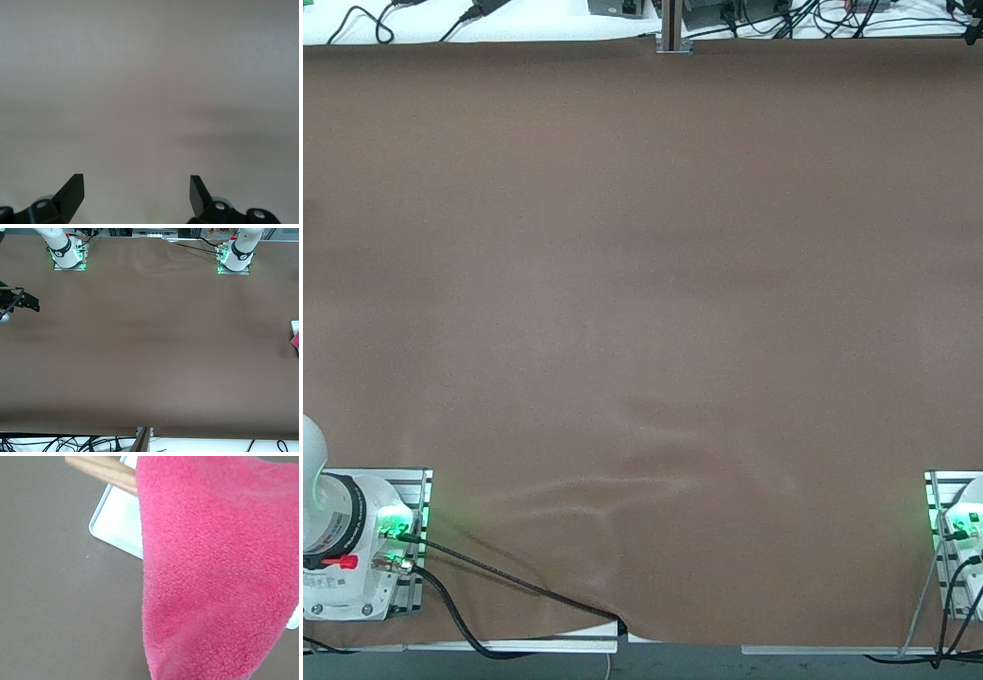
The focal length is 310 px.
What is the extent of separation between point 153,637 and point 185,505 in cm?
6.7

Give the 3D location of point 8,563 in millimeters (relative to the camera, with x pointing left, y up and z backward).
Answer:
(135, 4, -313)

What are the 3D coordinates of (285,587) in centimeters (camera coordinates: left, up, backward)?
(-6.5, -0.9, -14.0)

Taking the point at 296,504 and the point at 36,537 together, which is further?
the point at 36,537

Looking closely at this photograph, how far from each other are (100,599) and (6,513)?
12.2cm

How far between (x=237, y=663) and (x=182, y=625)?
3.0cm

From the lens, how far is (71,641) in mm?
311

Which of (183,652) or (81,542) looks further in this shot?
(81,542)

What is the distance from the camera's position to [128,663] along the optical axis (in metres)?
0.31

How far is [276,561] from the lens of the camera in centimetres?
14.3

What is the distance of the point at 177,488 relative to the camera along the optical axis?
0.518ft

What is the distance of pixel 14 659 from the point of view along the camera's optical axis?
1.019ft

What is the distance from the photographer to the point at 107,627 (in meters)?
0.31

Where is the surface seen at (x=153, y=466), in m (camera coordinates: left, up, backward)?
(-0.002, 0.052, -0.162)

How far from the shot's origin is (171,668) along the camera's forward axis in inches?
5.30

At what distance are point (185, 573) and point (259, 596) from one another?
37 mm

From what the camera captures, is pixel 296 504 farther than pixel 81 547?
No

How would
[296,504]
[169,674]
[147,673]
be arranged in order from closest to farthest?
[169,674], [296,504], [147,673]

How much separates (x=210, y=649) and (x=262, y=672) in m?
0.21

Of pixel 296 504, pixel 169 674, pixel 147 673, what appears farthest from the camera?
pixel 147 673

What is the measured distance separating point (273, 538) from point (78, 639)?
227 millimetres

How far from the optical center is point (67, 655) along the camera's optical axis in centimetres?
31.0

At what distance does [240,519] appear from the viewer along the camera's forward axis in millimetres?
151
